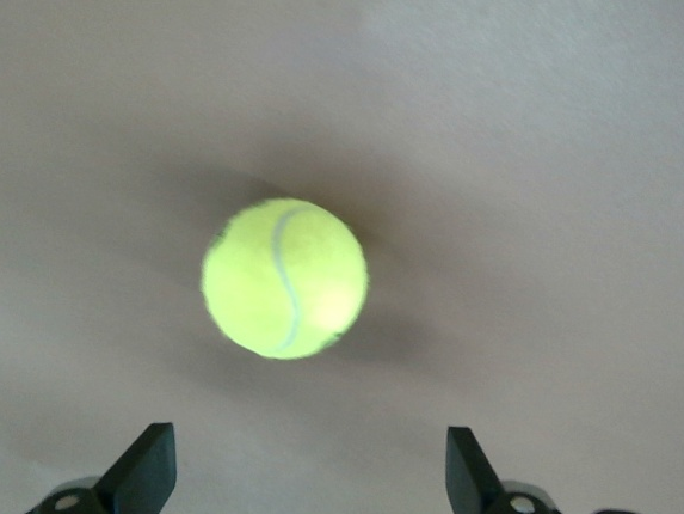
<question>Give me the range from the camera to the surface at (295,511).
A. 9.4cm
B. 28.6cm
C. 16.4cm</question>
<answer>B</answer>
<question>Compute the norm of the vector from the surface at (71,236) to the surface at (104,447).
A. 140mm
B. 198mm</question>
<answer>A</answer>
